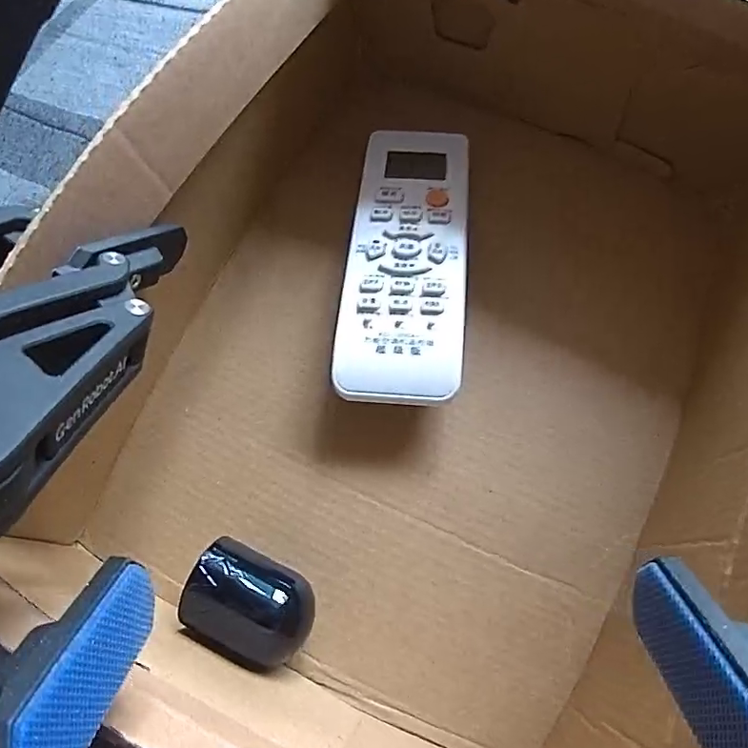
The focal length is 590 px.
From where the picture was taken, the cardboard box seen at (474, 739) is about twenty centimetres away.
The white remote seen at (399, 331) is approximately five centimetres in width.
